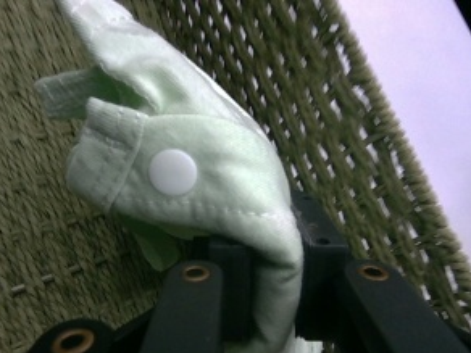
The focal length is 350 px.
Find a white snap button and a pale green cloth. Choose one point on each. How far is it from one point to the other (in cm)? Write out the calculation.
White snap button: pixel (171, 171), depth ≈ 8.2 cm
Pale green cloth: pixel (199, 186), depth ≈ 8.2 cm
Offset across the image ≈ 0.7 cm
Depth offset = 8.2 - 8.2 = 0.0 cm
Total distance = sqrt(offset across the image^2 + depth offset^2) = sqrt(0.7^2 + 0.0^2) = 0.7 cm
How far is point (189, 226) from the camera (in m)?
0.085
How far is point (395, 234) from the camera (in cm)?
14.8
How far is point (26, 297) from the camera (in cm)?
15.5
